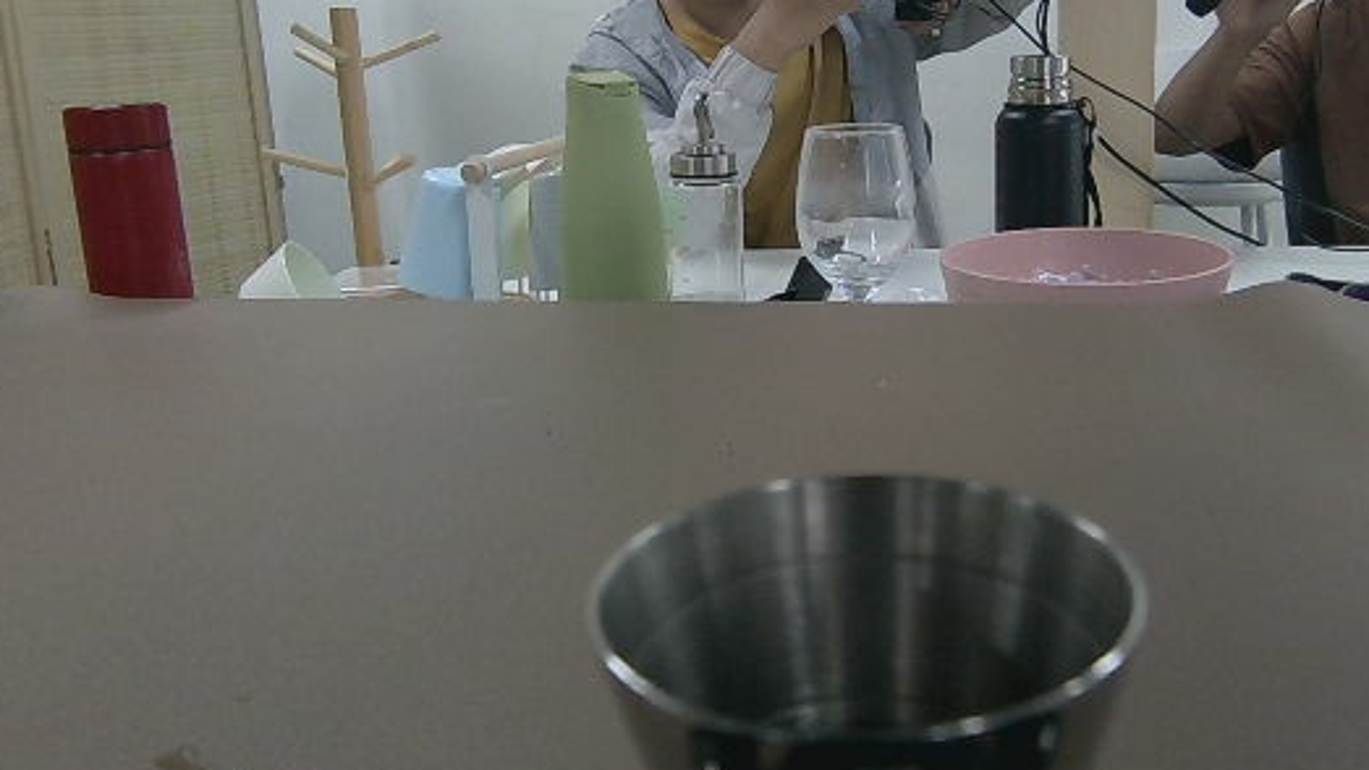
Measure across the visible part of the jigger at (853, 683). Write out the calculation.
Actual size: about 3.8 cm
Edges: (616, 683), (1116, 683)
Size in the image = 1116 - 616 = 500 px
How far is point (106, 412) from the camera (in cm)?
55.1
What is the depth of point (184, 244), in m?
0.850
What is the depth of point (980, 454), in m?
0.459
